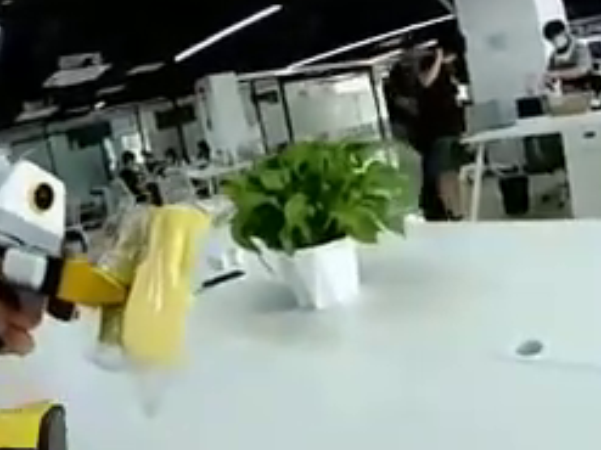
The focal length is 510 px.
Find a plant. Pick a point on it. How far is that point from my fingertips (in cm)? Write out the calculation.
Where the fingertips would meet: pixel (415, 396), depth ≈ 12.8 cm
Plant: pixel (324, 193), depth ≈ 91.2 cm
Forward = object depth - fingertip depth = 91.2 - 12.8 = 78.4 cm
Right of the fingertips ≈ -9.7 cm
Down from the fingertips ≈ -4.4 cm
Total distance = √(forward² + right² + down²) = √(78.4² + (-9.7)² + (-4.4)²) = 79.1 cm
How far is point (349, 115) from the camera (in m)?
5.874
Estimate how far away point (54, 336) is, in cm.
102.7
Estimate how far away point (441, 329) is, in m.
0.776
